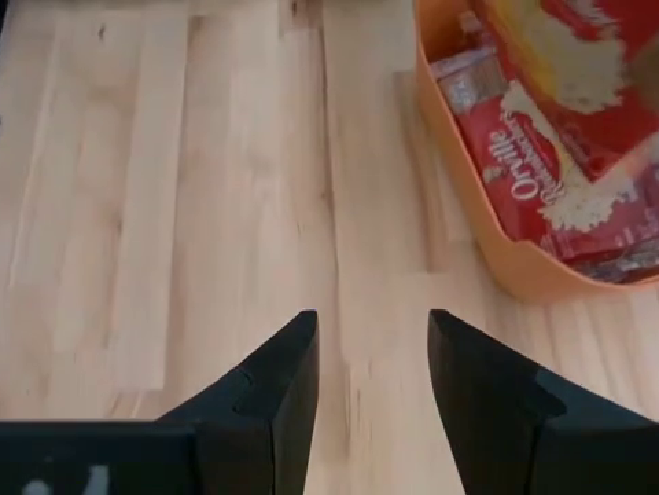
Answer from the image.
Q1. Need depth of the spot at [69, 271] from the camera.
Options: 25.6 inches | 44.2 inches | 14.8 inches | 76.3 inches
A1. 14.8 inches

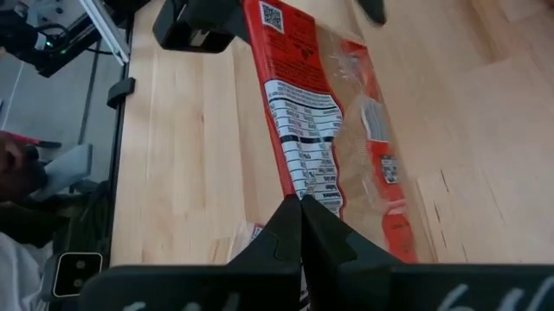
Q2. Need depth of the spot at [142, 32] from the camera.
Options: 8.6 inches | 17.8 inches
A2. 17.8 inches

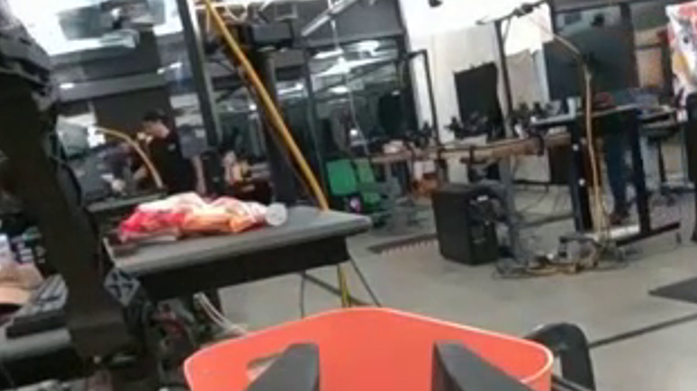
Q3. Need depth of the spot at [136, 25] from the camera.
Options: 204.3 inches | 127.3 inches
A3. 204.3 inches

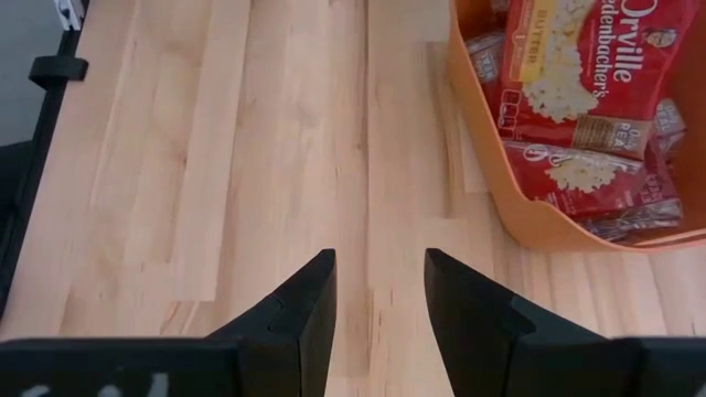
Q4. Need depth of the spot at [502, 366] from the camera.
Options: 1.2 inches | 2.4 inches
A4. 2.4 inches

